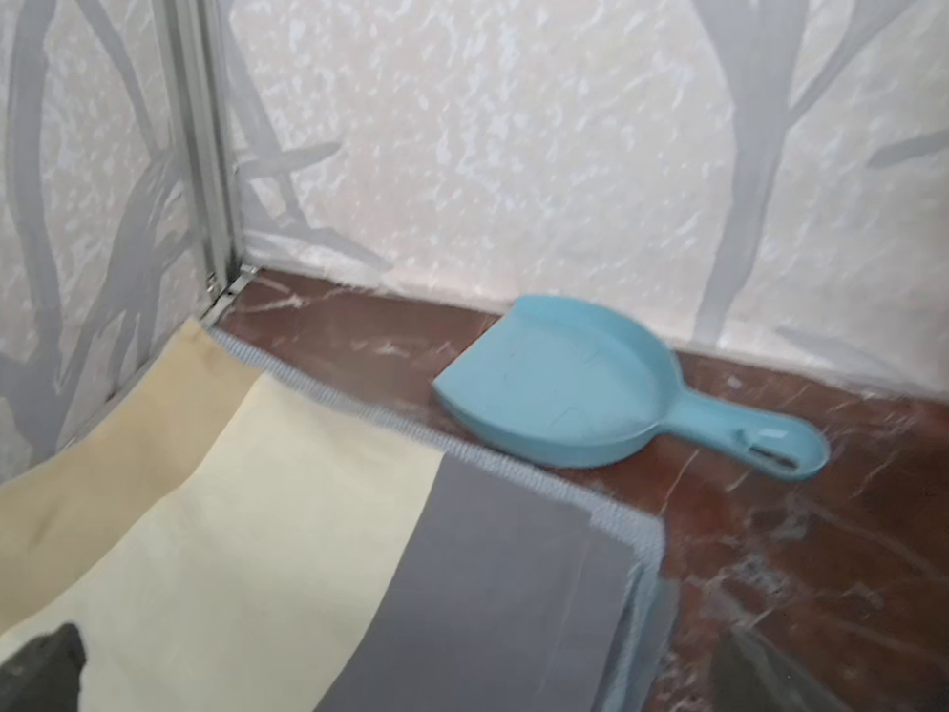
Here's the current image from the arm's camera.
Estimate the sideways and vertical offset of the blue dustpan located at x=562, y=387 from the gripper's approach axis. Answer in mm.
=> Right 108 mm, down 138 mm
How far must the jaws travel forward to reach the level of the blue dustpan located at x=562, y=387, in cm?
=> 27.3 cm
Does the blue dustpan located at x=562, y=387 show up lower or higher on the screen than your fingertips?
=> Higher
